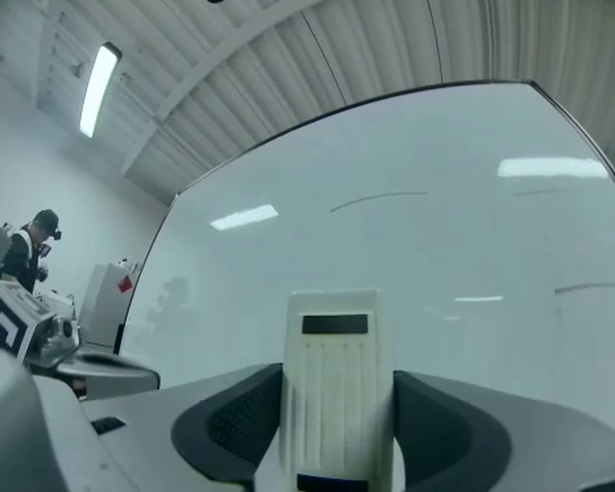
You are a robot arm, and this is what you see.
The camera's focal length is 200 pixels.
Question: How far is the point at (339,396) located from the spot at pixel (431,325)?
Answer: Around 10.0 cm, point to point.

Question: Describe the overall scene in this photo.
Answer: A wide-angle view from low down looks up at a large, glossy white panel with a dark edge, under a ribbed ceiling. Gripper parts in pale and dark tones fill the bottom of the view, with a ribbed, cream-coloured piece upright in the middle. At the left, someone in a dark cap stands near some equipment.

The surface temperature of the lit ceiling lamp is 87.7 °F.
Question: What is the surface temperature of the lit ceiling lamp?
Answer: 87.7 °F

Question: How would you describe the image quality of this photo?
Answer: Slightly soft, with wide-angle distortion

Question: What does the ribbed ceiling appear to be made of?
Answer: It seems to be made of corrugated metal sheeting.

